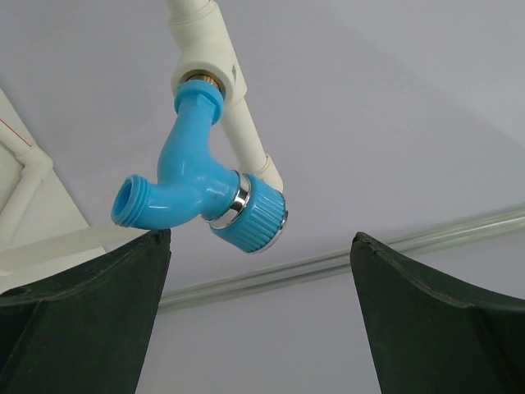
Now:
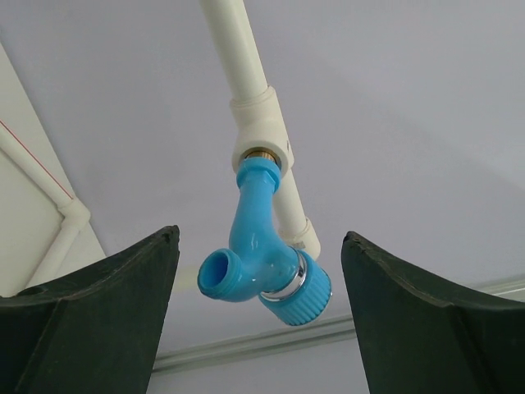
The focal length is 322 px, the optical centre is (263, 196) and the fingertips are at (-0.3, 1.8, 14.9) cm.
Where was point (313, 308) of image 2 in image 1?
[265, 230]
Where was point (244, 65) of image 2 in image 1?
out of view
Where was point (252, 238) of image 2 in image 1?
[182, 164]
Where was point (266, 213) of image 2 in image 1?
[201, 138]
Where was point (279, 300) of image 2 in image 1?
[225, 226]
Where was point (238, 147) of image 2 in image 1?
[177, 70]
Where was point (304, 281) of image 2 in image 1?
[247, 203]
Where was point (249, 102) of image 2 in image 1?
[188, 18]
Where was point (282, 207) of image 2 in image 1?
[237, 140]
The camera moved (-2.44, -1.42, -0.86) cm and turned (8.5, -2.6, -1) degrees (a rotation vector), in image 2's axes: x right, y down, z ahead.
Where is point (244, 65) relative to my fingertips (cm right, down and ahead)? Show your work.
Match in image 1: out of view, so can't triangulate
Depth by eye ≈ 18.3 cm
Right of the camera = (x - centre x) × depth / focal length = (244 - 263) × 18.3 / 322 = -1.1 cm
Down from the camera = (y - centre y) × depth / focal length = (65 - 196) × 18.3 / 322 = -7.4 cm
From the fingertips = (right, down, depth) - fingertips = (-1.1, -7.4, 18.3) - (-0.3, 1.8, 14.9) = (-0.8, -9.2, 3.4) cm
If I closed now, would that point be between the fingertips? no
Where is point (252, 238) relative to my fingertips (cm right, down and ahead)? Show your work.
Match in image 1: (182, 164)
Lens distortion: small
Without the rotation = (182, 164) rotated by (-8.5, 2.6, 1) degrees = (198, 211)
Shift in x = 198 - 252 = -54 px
Pixels from centre = 198 - 263 = -65 px
Depth = (focal length × move right - pixels from centre × move ahead) / shift = (322 × (-2.44) - (-65) × (-0.86)) / (-54) = (-785.68 - 55.9) / (-54) = -841.58 / (-54) = 15.6 cm
Right of the camera = (x - centre x) × depth / focal length = (252 - 263) × 15.6 / 322 = -0.5 cm
Down from the camera = (y - centre y) × depth / focal length = (238 - 196) × 15.6 / 322 = 2.0 cm
From the fingertips = (right, down, depth) - fingertips = (-0.5, 2.0, 15.6) - (-0.3, 1.8, 14.9) = (-0.2, 0.2, 0.7) cm
If I closed now, would that point be between the fingertips? yes
